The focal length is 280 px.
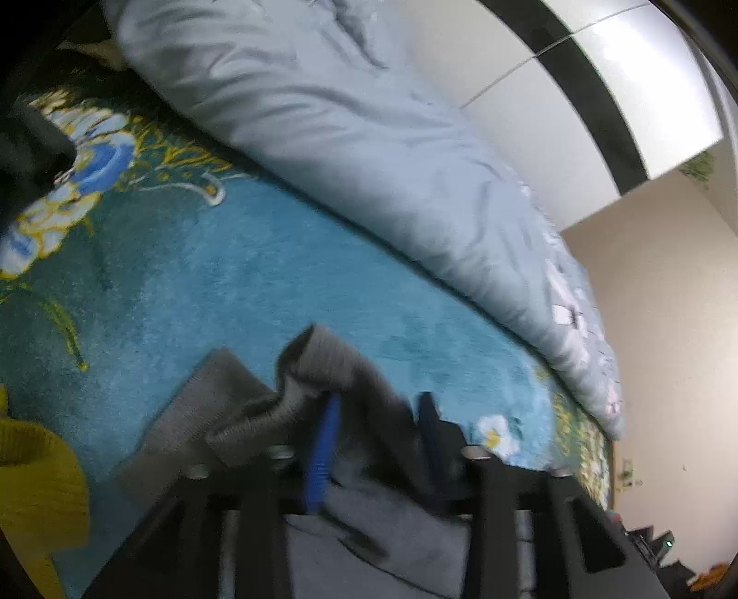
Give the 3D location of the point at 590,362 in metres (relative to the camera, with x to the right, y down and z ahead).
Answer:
(0.461, 0.083, 0.471)

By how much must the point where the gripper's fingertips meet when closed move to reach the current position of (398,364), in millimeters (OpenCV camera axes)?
(21, 0, 106)

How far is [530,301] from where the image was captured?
351 millimetres

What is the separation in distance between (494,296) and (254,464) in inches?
12.68

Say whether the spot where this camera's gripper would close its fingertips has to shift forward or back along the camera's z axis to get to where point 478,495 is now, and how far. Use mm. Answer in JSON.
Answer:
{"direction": "back", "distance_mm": 72}

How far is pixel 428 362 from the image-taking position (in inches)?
10.26

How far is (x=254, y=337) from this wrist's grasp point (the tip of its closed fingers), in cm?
8.8

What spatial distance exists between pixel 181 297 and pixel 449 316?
259 mm

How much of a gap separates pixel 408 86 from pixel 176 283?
1.660 feet

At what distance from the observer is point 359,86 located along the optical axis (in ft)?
0.790

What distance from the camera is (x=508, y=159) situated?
1200 mm

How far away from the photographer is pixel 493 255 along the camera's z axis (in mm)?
314

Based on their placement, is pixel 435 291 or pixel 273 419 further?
pixel 435 291

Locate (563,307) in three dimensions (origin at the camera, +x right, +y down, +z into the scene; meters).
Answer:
(0.331, -0.029, 0.416)

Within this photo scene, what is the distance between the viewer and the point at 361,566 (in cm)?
13.5

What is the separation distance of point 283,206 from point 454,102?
131.7 cm

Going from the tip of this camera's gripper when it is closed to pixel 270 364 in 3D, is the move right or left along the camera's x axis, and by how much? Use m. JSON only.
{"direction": "left", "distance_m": 0.065}

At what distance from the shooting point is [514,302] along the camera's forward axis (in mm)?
338

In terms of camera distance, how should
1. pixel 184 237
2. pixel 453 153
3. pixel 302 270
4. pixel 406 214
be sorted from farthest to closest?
1. pixel 453 153
2. pixel 406 214
3. pixel 302 270
4. pixel 184 237

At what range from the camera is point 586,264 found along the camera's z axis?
2290 mm

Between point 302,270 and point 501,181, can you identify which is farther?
point 501,181

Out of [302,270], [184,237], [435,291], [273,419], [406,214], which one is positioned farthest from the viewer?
[435,291]

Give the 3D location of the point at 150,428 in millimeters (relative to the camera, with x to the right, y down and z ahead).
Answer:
(-119, 56, 109)

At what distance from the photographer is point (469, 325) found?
1.073 ft

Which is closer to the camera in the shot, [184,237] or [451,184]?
[184,237]

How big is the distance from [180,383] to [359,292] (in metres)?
0.156

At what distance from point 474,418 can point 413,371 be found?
0.317 ft
